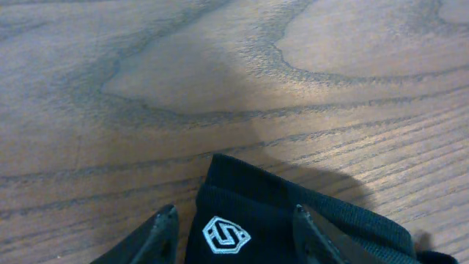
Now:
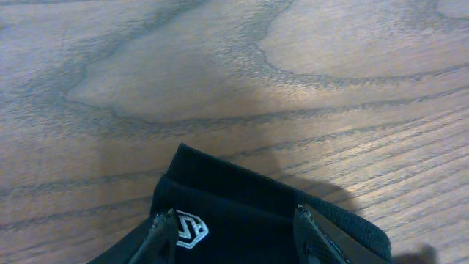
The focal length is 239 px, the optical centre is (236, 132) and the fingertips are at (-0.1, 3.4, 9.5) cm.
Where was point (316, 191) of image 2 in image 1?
[327, 179]
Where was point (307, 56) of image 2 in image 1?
[320, 56]
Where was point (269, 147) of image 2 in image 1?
[285, 138]
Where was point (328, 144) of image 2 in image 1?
[338, 136]
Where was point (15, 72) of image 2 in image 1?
[54, 66]
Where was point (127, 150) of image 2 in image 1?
[158, 139]
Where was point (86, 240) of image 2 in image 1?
[121, 219]
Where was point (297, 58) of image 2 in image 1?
[311, 57]
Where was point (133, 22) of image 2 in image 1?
[162, 21]
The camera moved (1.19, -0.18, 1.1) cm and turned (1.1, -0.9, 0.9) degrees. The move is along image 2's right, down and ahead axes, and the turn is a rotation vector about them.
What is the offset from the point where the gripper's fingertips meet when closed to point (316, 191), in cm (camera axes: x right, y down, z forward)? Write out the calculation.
In image 1: (327, 179)
Lens distortion: small
With the camera's turn undone = (327, 179) rotated by (-1.1, 0.9, -0.9) degrees = (332, 183)
Parallax in x = 332 - 316 = 16 px
Pixels from centre = 332 - 236 = 96 px
Depth = (focal length * move right - pixels from centre * move ahead) / parallax = (239 * 1.19 - 96 * 1.1) / 16 = (284.41 - 105.6) / 16 = 178.81 / 16 = 11.2 cm
Right of the camera = (x - centre x) * depth / focal length = (316 - 236) * 11.2 / 239 = 3.7 cm
Down from the camera = (y - centre y) * depth / focal length = (191 - 132) * 11.2 / 239 = 2.8 cm
From the fingertips = (right, down, depth) - fingertips = (3.7, 2.8, 11.2) - (-0.1, 3.4, 9.5) = (3.8, -0.6, 1.7) cm
Would the fingertips close on that exact spot? no
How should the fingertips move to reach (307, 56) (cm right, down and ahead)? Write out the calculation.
In image 1: (320, 56)
Lens distortion: small
With the camera's turn undone = (320, 56) rotated by (-1.1, 0.9, -0.9) degrees = (323, 59)
Parallax in x = 323 - 307 = 16 px
Pixels from centre = 323 - 236 = 87 px
Depth = (focal length * move right - pixels from centre * move ahead) / parallax = (239 * 1.19 - 87 * 1.1) / 16 = (284.41 - 95.7) / 16 = 188.71 / 16 = 11.8 cm
Right of the camera = (x - centre x) * depth / focal length = (307 - 236) * 11.8 / 239 = 3.5 cm
Down from the camera = (y - centre y) * depth / focal length = (56 - 132) * 11.8 / 239 = -3.8 cm
From the fingertips = (right, down, depth) - fingertips = (3.5, -3.8, 11.8) - (-0.1, 3.4, 9.5) = (3.6, -7.2, 2.3) cm
Would the fingertips close on that exact spot? no
